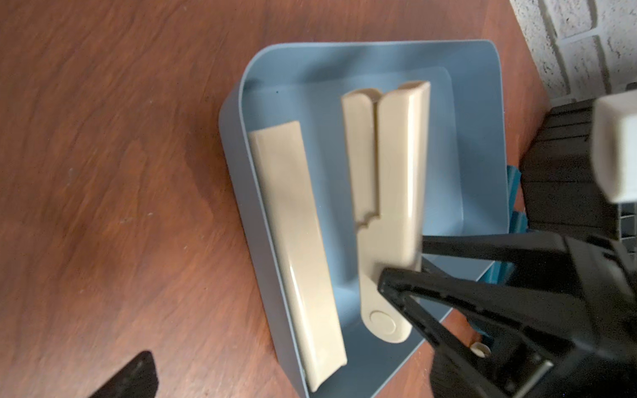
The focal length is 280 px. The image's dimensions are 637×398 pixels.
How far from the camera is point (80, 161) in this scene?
0.359 feet

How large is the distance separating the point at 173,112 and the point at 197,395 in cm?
13.8

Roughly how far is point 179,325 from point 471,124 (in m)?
0.30

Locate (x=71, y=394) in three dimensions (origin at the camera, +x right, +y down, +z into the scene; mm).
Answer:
(-103, 76, 111)

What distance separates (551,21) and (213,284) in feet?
1.90

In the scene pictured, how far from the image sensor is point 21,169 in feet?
0.32

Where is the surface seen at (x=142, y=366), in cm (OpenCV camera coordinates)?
(-5.3, 4.7, 8.2)

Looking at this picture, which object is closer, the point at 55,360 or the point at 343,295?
the point at 55,360

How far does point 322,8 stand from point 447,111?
0.554 ft

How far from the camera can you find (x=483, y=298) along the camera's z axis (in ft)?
0.41

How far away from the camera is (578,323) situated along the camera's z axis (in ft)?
0.38

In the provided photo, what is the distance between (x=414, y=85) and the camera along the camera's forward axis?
0.11 meters

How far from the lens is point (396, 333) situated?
0.17 m

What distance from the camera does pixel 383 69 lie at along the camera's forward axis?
221 millimetres

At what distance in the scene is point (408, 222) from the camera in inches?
5.30

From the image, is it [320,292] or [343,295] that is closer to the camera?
[320,292]

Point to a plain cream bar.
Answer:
[292,244]

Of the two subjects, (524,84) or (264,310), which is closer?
(264,310)

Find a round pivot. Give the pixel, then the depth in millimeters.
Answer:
[382, 323], 168 millimeters
